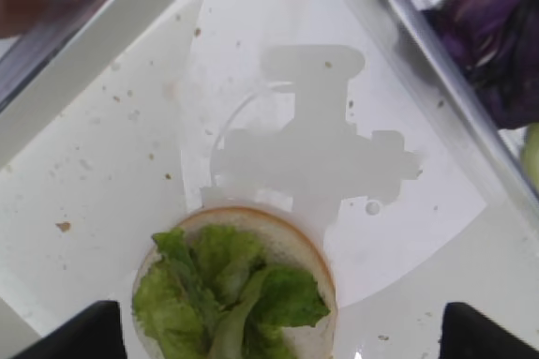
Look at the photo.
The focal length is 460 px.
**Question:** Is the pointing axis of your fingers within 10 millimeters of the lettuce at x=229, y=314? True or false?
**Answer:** false

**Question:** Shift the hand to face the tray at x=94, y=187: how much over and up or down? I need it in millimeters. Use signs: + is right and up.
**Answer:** [-85, +7]

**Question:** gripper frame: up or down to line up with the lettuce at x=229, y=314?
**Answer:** down

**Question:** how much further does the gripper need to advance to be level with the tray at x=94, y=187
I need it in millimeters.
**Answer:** 99

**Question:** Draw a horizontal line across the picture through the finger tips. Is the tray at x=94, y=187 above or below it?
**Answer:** above

